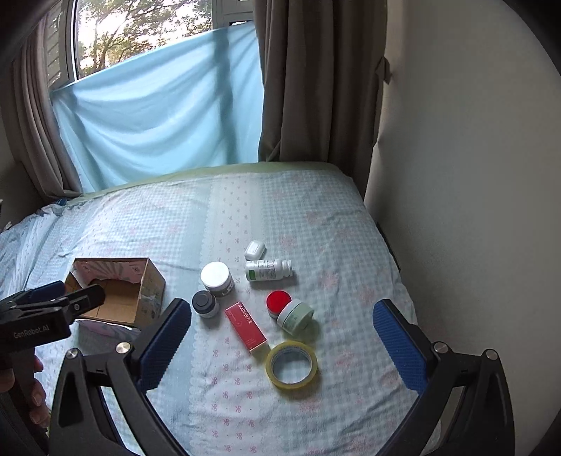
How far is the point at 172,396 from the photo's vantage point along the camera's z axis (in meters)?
0.314

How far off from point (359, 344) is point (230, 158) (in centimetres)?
102.4

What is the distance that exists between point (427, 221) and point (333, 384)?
526 millimetres

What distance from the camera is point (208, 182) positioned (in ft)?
2.495

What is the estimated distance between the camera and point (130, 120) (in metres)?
0.777

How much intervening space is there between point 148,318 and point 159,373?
41.3 centimetres

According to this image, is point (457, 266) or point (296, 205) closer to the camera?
point (457, 266)

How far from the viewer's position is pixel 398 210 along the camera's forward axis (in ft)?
2.319

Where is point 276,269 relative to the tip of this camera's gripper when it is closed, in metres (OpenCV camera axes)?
(-0.011, 0.030, 0.350)

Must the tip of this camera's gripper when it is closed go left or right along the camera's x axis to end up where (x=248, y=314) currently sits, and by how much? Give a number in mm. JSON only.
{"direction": "left", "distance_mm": 67}

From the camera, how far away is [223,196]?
27.94 inches

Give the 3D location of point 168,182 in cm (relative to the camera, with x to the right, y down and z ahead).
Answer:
(-46.5, -24.1, 78.5)

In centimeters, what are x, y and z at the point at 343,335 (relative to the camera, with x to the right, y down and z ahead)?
(13.0, 20.0, 40.7)

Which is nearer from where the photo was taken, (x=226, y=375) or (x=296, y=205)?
(x=226, y=375)

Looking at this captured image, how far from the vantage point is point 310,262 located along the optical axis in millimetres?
533

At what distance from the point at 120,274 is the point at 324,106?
2.932 ft

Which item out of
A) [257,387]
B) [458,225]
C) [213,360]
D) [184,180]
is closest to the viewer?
[257,387]

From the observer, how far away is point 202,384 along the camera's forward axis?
1.122ft

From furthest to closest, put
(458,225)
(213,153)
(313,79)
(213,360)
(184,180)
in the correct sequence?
(213,153) → (184,180) → (313,79) → (458,225) → (213,360)

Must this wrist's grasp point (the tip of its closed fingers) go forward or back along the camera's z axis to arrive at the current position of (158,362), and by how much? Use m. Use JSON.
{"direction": "back", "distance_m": 0.057}

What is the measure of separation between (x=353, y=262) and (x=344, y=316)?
0.152 metres

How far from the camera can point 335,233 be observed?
1.949 feet

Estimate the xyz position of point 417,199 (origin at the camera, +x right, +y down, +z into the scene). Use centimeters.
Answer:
(44.3, -13.1, 58.9)

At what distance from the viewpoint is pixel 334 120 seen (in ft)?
2.514

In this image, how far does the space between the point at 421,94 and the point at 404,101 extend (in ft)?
0.313

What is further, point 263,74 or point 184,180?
point 184,180

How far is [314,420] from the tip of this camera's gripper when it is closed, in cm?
34.1
